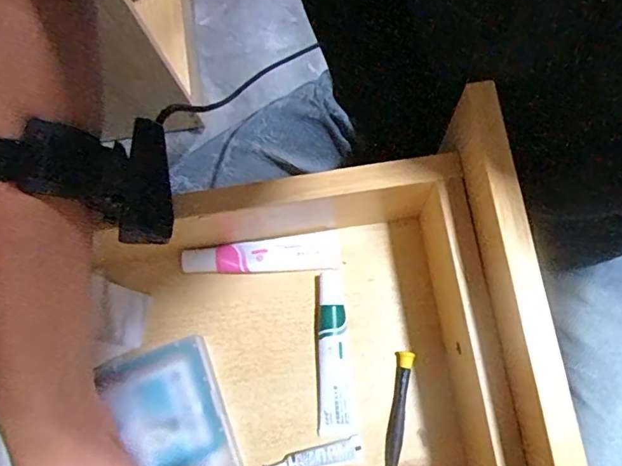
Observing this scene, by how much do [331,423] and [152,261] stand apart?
18.2 cm

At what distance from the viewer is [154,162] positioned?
0.300 meters

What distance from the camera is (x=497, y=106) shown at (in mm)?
278

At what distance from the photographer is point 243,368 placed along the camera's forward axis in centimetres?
37.4

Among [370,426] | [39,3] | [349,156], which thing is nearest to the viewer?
[39,3]

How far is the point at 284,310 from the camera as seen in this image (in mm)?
383

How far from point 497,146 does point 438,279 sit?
0.134m

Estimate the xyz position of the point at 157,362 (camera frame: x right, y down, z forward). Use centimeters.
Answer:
(-11.3, 9.7, 37.3)

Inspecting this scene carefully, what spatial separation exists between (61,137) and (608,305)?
455 mm

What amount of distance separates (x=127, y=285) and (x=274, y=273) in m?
0.111

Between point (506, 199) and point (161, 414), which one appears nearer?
point (506, 199)

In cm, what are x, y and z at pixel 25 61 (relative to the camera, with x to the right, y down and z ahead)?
(-13.6, -8.2, 25.3)

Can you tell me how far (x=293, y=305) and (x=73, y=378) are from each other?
0.533 feet

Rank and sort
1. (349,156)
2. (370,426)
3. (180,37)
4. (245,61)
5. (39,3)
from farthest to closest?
(245,61)
(180,37)
(349,156)
(370,426)
(39,3)

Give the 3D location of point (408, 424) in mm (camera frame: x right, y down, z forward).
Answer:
(72, 140, 352)

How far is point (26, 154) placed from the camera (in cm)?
25.1

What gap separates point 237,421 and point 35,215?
20.0 cm

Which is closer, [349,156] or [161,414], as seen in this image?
[161,414]

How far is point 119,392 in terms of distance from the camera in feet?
1.205

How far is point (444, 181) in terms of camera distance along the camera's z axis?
313mm

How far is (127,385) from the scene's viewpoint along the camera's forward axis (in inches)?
14.55

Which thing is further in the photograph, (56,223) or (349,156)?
(349,156)

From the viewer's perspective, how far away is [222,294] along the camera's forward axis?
38.7 cm
